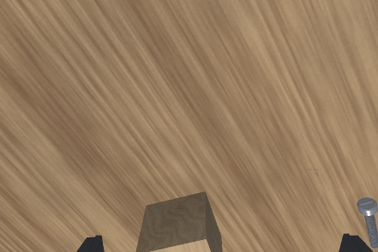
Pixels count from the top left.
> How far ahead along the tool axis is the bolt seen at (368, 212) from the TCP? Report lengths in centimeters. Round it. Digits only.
1
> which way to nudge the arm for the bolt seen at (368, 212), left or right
right
